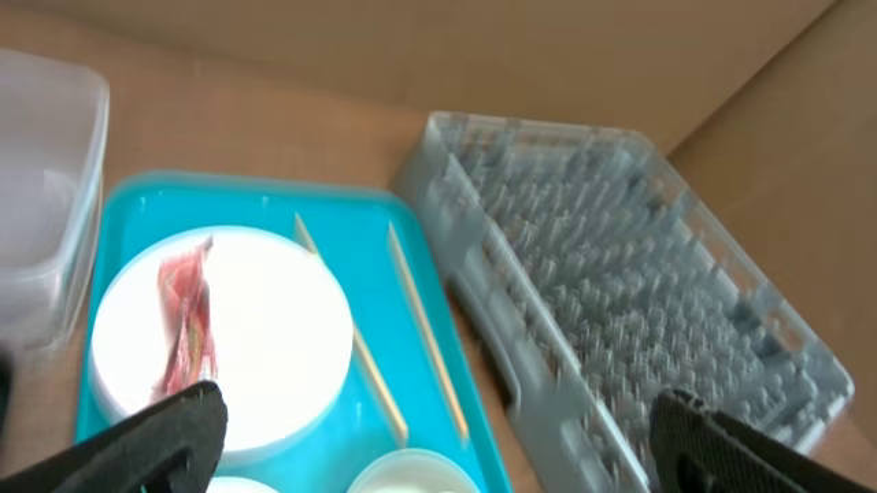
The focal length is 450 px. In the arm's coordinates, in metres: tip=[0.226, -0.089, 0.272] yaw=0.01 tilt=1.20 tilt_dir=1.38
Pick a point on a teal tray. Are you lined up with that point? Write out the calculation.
Teal tray: at (162, 204)
Where the gripper would land, going straight down: below the image
Gap right in the image ≈ -0.139 m
Gap up in the image ≈ 0.250 m
Image right, in the arm's axes = (cos(yaw), sin(yaw)) = (cos(0.01), sin(0.01)) = (1.000, 0.010)
Image up, in the arm's axes = (-sin(yaw), cos(yaw)) = (-0.010, 1.000)
Move = gap right · image right + gap up · image up = -0.139 · (1.000, 0.010) + 0.250 · (-0.010, 1.000) = (-0.142, 0.249) m
Target = tip + move = (0.226, -0.089) + (-0.142, 0.249) = (0.084, 0.160) m
Length of the move = √((-0.142)² + 0.249²) = 0.287 m
Lined up (within 0.02 m)? 0.287 ≥ 0.02, so no
